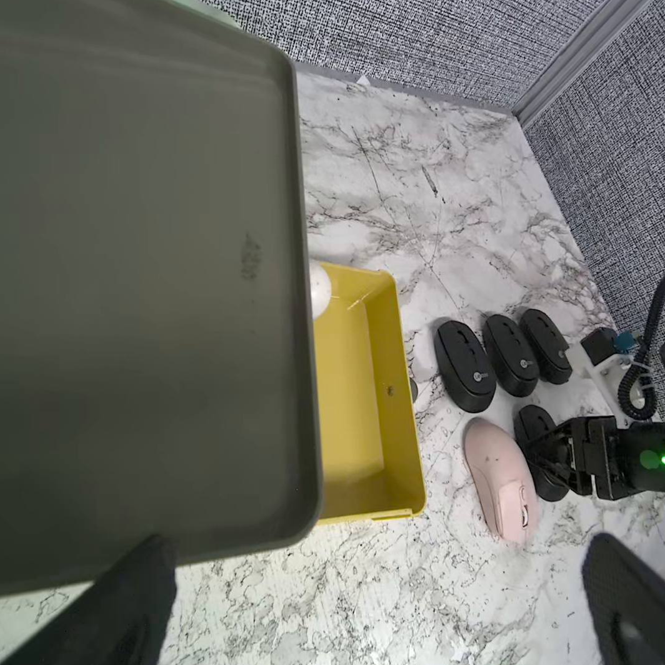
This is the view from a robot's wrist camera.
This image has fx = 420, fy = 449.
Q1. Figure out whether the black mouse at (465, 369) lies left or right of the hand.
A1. right

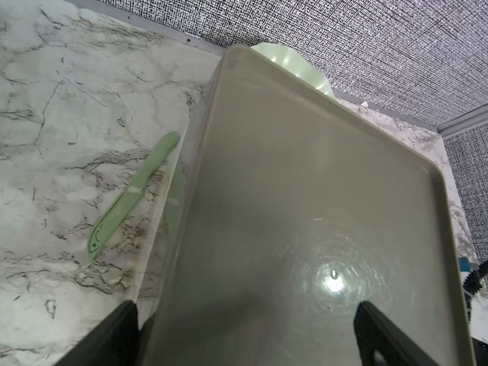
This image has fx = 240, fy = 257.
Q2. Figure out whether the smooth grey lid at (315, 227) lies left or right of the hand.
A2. right

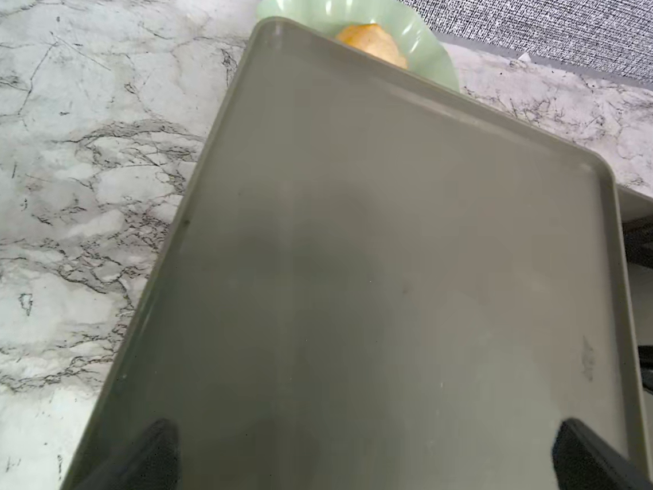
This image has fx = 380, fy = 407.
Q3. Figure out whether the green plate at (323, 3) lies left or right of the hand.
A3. left

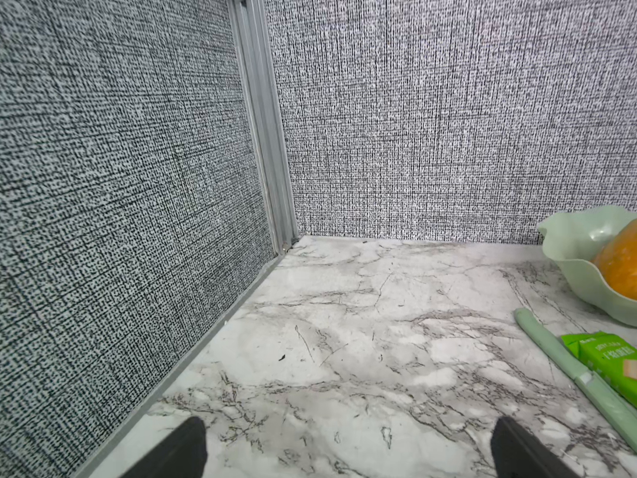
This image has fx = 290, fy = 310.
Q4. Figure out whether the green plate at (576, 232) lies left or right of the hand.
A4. right

